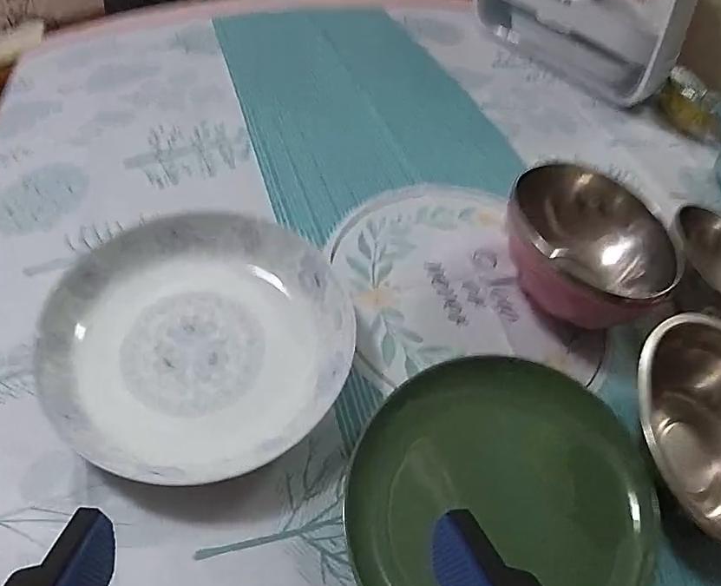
The spot at pixel [576, 326] sits thirty-four centimetres from the camera.
Seen from the camera, the spot at pixel [570, 415] lies at a depth of twenty-eight centimetres.
Judging by eye, the spot at pixel [409, 172] is forty-two centimetres from the camera.
The camera depth at the spot at pixel [601, 243] is thirty-four centimetres.
